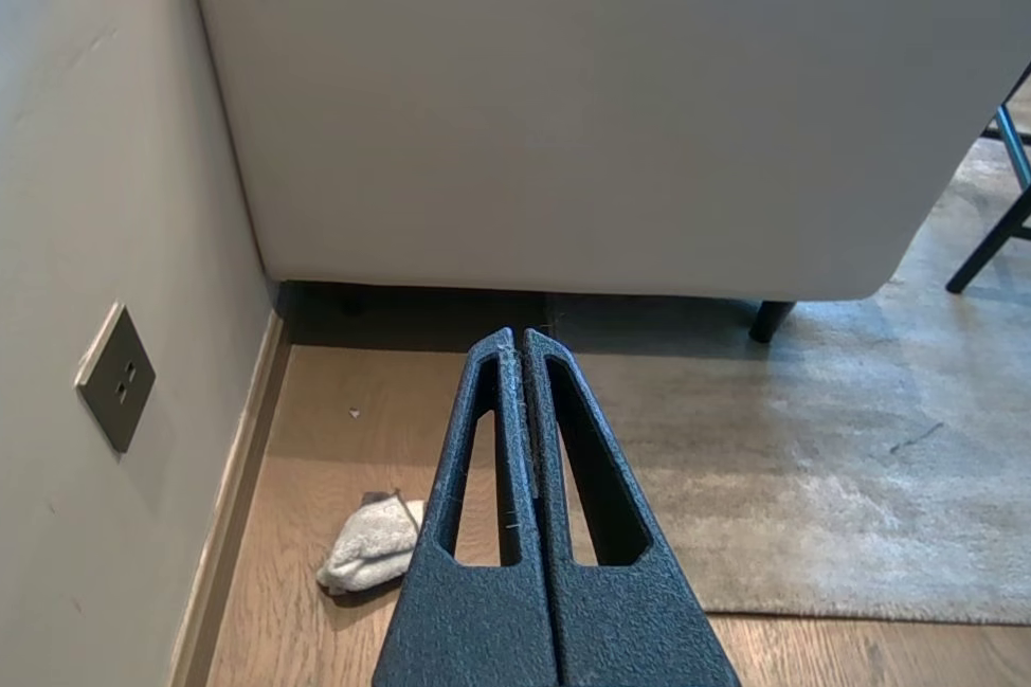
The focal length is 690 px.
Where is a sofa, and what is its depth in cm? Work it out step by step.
Position in the image: (575, 137)
Edge pixels: (235, 151), (966, 151)
Size in the image = 966 − 235 = 731 px
Actual size ≈ 82.6 cm
Distance = focal length × actual size ÷ size in the image = 690 × 82.6 ÷ 731 = 78.0 cm
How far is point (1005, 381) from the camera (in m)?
1.055
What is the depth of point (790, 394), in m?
1.021
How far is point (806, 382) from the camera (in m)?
1.036
